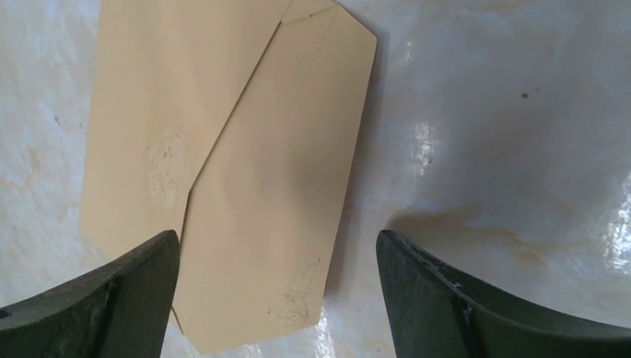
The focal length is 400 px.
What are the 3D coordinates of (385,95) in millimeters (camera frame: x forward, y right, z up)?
(134, 23, 27)

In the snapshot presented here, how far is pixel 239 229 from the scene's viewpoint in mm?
191

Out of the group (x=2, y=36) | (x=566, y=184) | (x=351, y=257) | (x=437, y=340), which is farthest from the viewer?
(x=2, y=36)

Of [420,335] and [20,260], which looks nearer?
[420,335]

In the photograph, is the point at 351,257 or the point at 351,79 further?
the point at 351,257

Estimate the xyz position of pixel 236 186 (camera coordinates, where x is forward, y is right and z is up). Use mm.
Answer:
(182, -37, -4)

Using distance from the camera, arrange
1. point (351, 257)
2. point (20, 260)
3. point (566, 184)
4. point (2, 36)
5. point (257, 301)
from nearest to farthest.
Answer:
point (566, 184) → point (351, 257) → point (257, 301) → point (2, 36) → point (20, 260)

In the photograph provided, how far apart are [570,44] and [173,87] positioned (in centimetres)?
14.9

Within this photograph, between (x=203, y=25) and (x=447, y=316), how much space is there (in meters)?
0.137

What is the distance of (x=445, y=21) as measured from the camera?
4.62 inches

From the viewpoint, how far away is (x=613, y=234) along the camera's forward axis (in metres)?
0.117

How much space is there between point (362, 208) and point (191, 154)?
88 mm

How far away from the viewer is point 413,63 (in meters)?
0.126

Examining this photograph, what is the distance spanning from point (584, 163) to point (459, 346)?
0.219ft

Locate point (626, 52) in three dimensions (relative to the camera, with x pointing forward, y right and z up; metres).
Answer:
(0.101, 0.076, 0.031)

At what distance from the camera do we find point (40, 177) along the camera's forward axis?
27.8 centimetres

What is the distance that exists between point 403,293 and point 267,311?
0.101 metres

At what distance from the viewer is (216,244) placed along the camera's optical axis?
0.204 metres

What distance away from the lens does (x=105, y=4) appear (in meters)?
0.180

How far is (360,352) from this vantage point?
0.182 m

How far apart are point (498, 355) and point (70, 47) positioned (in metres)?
0.235

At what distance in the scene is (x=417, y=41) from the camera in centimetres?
12.3
